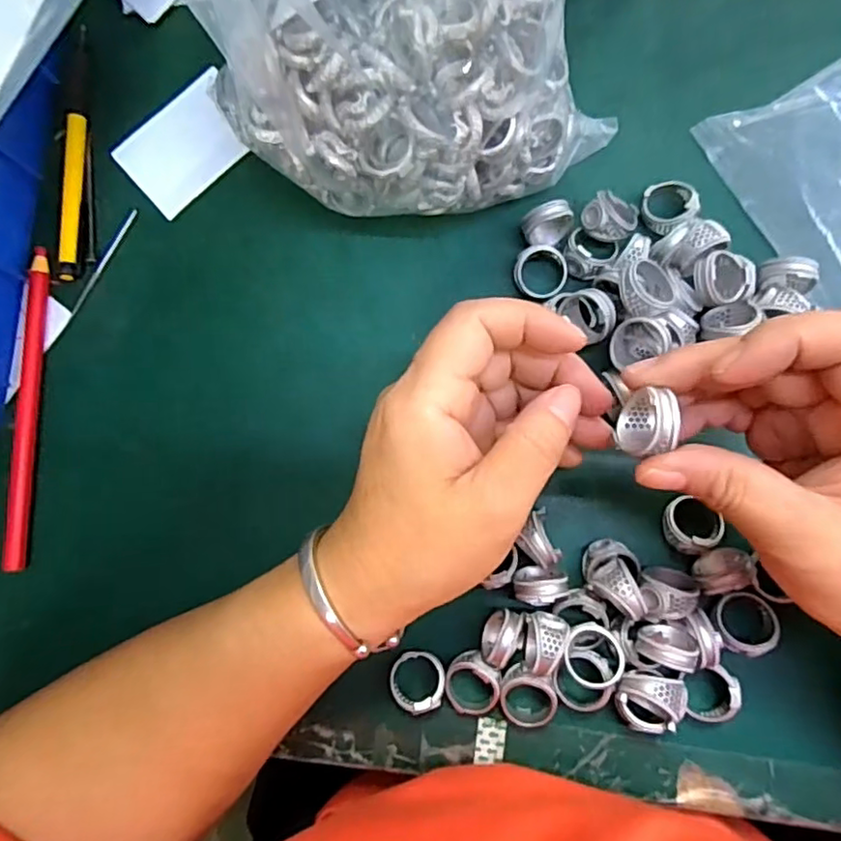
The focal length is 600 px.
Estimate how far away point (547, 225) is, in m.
0.282
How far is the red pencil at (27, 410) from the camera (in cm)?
30.3
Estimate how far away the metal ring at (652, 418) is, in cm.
20.6
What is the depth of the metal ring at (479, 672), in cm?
26.5
